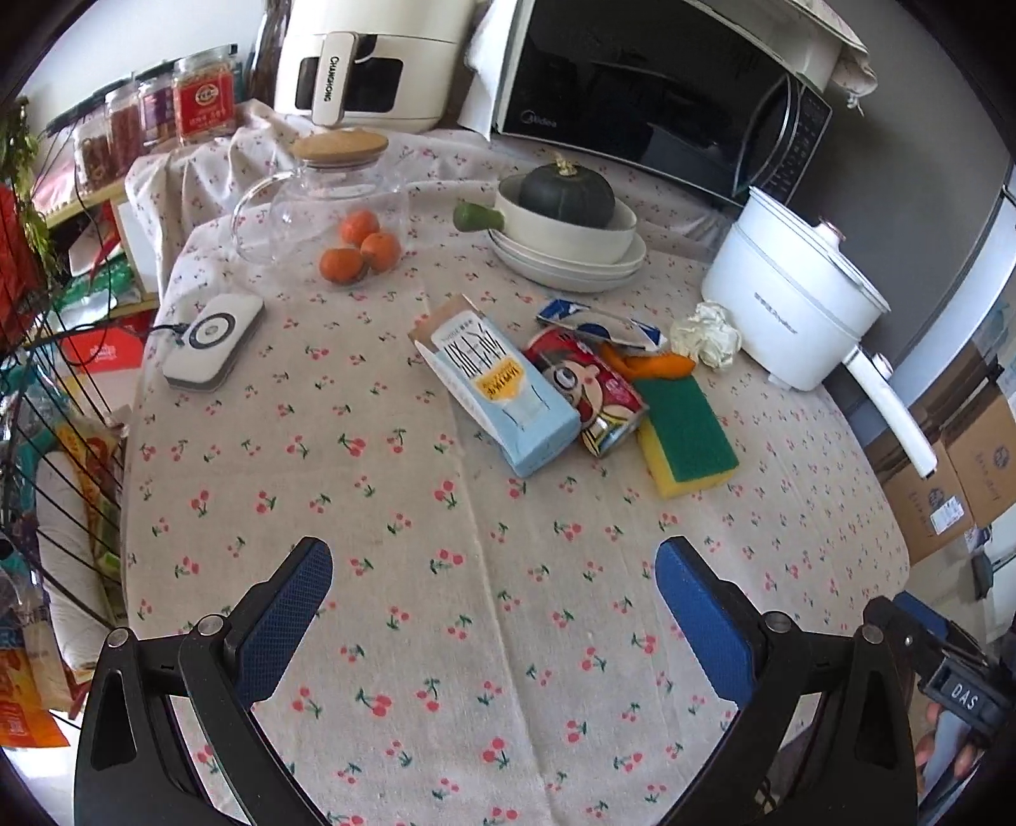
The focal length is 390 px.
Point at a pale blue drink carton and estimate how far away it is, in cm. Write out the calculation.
Location: (501, 387)
Edges: (464, 408), (526, 359)
Size in pixels = √((526 - 464)² + (408 - 359)²) = 79 px
True size ≈ 4.7 cm
Depth = focal length × true size / size in pixels = 390 × 4.7 / 79 = 23.2 cm
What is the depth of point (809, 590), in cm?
22.4
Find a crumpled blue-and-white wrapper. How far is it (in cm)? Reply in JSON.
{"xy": [597, 321], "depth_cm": 28.3}
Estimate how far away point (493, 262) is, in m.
0.379
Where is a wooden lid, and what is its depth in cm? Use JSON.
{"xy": [340, 146], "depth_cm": 23.9}
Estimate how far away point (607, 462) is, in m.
0.267
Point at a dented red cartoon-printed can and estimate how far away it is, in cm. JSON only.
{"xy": [593, 394], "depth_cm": 24.0}
